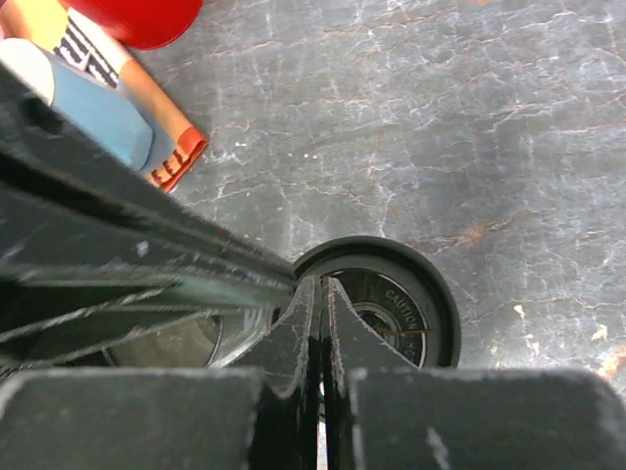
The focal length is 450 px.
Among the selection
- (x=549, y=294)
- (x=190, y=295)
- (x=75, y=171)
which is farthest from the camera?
(x=549, y=294)

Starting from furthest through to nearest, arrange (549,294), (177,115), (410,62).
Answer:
(177,115), (410,62), (549,294)

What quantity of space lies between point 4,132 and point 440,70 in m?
0.291

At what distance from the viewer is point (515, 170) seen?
0.294 meters

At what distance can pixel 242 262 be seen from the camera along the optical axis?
0.402 feet

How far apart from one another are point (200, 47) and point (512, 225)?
292 mm

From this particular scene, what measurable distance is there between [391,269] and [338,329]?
8.5cm

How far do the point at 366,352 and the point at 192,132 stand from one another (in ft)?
1.044

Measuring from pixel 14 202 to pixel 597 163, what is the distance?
30.9 cm

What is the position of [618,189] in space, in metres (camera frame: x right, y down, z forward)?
(0.192, -0.029, 0.273)

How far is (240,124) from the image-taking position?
1.201ft

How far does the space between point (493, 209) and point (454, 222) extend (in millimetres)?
27

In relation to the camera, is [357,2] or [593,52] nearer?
[593,52]

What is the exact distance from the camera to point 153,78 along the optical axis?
1.308 ft

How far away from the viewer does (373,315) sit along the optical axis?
0.180 meters

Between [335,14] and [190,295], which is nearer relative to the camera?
[190,295]

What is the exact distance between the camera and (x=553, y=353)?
0.910ft

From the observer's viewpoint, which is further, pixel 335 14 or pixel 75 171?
pixel 335 14

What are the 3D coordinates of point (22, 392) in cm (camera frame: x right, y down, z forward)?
(-2.2, 1.2, 3.5)

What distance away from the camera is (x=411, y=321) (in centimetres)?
17.5

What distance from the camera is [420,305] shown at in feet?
0.572

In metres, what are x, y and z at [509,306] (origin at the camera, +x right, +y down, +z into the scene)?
(0.128, 0.046, 0.288)

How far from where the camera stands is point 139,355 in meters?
0.282
